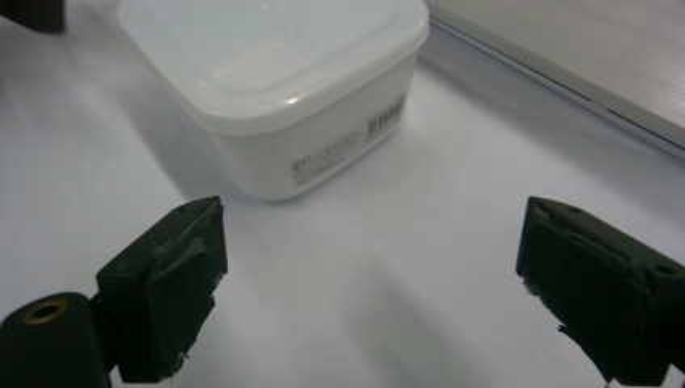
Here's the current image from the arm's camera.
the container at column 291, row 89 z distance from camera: 123 mm
